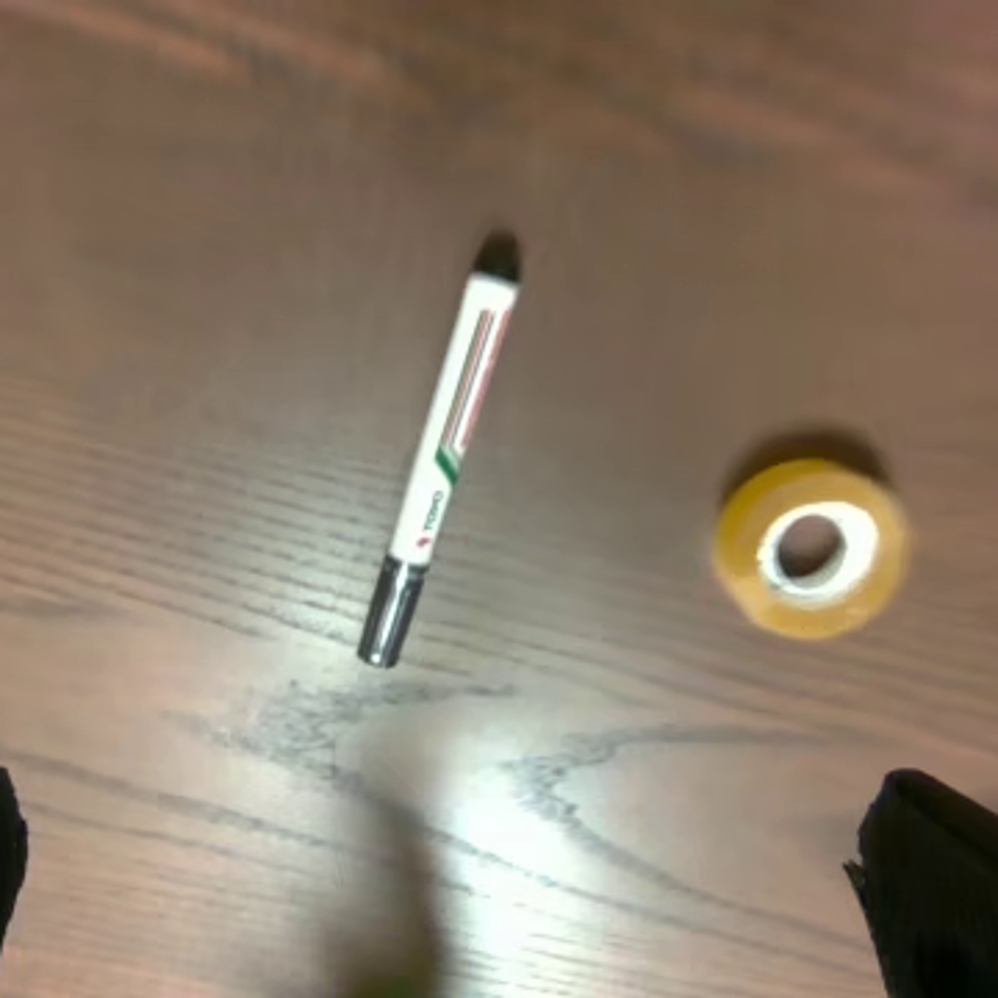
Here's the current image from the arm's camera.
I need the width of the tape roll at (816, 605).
The width of the tape roll at (816, 605) is 5.8 centimeters.
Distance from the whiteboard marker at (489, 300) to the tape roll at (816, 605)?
The tape roll at (816, 605) and the whiteboard marker at (489, 300) sit about 14.1 centimeters from each other.
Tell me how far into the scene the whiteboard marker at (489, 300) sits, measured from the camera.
The distance between the lens and the whiteboard marker at (489, 300) is 26.9 centimeters.
